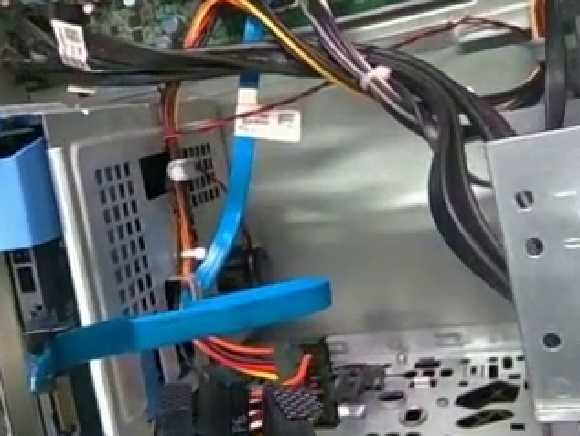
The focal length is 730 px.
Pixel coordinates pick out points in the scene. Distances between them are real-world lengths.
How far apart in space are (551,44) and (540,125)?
0.028 m

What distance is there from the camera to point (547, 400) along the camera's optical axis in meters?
0.169

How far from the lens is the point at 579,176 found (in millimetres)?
158

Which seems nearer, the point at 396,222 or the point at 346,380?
the point at 346,380

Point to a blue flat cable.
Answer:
(189, 323)

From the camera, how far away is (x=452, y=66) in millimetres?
314

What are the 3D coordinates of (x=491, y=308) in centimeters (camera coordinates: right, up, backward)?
(8.5, -3.8, -33.3)

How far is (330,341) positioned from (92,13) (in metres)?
0.190

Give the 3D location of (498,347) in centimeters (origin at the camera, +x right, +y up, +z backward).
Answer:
(8.7, -5.4, -33.2)

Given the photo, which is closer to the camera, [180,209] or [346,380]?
[180,209]

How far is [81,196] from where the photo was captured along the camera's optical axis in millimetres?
218

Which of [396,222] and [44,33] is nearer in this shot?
[44,33]

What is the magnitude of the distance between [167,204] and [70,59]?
0.225ft

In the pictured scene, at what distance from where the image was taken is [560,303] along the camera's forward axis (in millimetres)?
164

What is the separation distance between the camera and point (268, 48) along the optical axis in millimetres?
268

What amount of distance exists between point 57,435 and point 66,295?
4.1cm

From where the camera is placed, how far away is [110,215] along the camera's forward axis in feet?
0.765

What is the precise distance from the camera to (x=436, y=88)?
244mm
